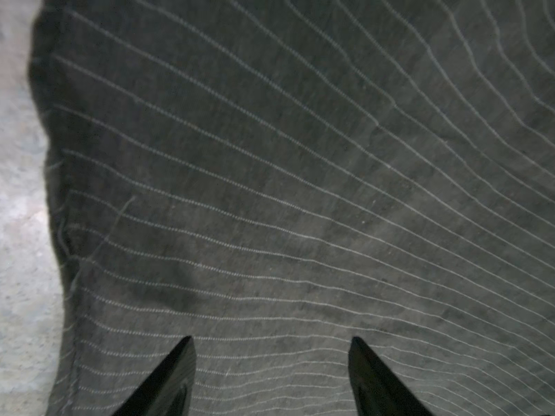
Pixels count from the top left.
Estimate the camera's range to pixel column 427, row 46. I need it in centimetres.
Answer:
roughly 10.1 cm
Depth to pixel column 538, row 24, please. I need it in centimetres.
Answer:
roughly 11.6 cm
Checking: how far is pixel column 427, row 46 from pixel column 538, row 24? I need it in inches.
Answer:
roughly 2.5 in
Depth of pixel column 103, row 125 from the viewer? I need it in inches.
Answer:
roughly 3.0 in
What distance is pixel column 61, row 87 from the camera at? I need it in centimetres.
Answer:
roughly 7.0 cm
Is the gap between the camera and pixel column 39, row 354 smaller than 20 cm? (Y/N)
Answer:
Y
